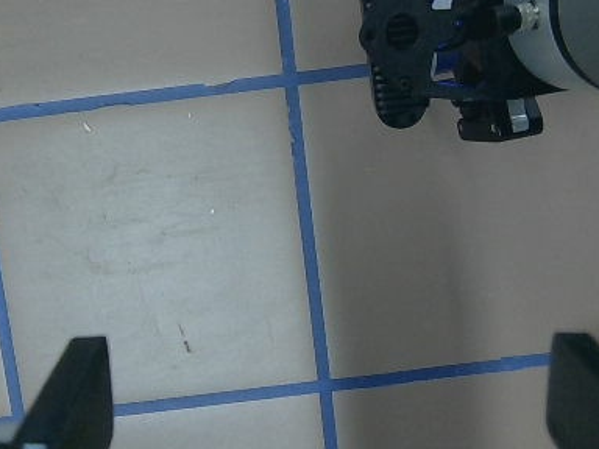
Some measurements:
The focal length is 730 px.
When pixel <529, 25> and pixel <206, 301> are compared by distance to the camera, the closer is pixel <529, 25>.
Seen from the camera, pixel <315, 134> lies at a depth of 538 millimetres.
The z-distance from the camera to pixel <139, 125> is 531 millimetres.
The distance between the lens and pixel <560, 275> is 564 millimetres.
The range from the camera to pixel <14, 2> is 512 millimetres.
